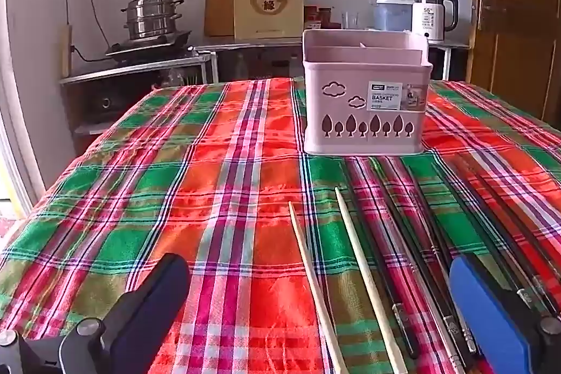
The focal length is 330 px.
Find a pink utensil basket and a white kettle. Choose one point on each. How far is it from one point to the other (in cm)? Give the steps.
Pink utensil basket: pixel (365, 92), depth ~ 36.2 cm
White kettle: pixel (433, 14), depth ~ 125.1 cm
Offset across the image ~ 69.6 cm
Depth offset = 125.1 - 36.2 = 88.9 cm
Straight-line distance = sqrt(offset across the image**2 + depth offset**2) = sqrt(69.6**2 + 88.9**2) = 112.9 cm
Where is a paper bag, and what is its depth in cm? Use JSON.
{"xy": [268, 3], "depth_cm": 132.3}
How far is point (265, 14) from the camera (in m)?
1.344
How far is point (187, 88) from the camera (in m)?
0.664
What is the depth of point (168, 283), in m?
0.087
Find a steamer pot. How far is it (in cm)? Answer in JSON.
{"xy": [152, 14], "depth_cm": 121.6}
